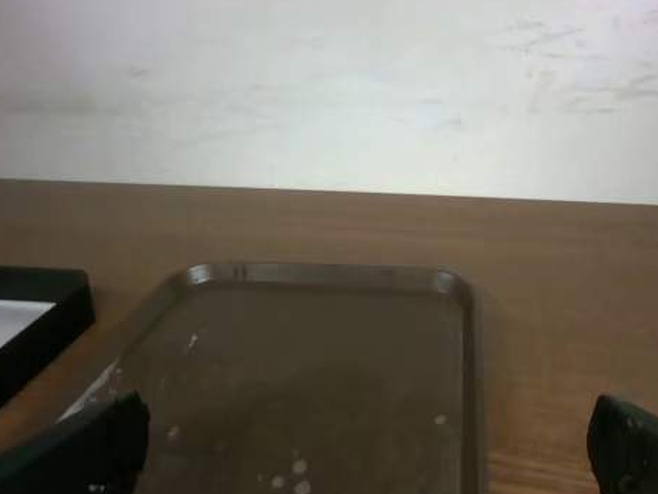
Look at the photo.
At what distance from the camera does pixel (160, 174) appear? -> around 76.2 cm
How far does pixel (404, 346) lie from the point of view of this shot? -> around 36.7 cm
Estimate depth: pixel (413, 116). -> around 59.2 cm
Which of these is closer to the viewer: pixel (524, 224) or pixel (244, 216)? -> pixel (524, 224)
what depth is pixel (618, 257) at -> around 45.0 cm
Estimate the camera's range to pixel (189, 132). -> around 70.7 cm
